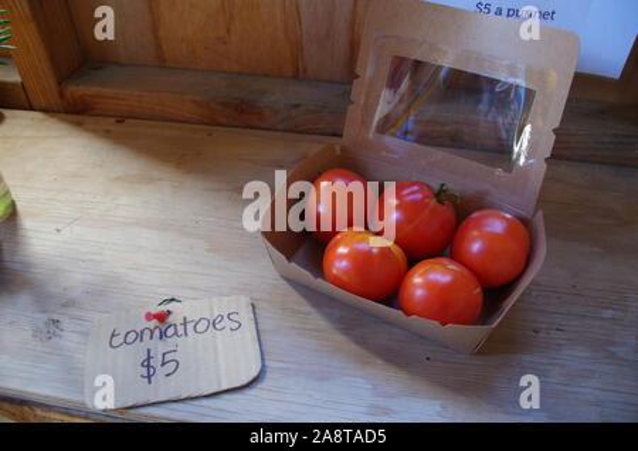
closer to camera (the spot at (104,169) vs the red tomato at pixel (441,292)) = The red tomato at pixel (441,292)
the spot at (305,3) → the spot at (556,61) length = 257 mm
viewer distance to the handwritten price sign at pixel (172,353) = 574 mm
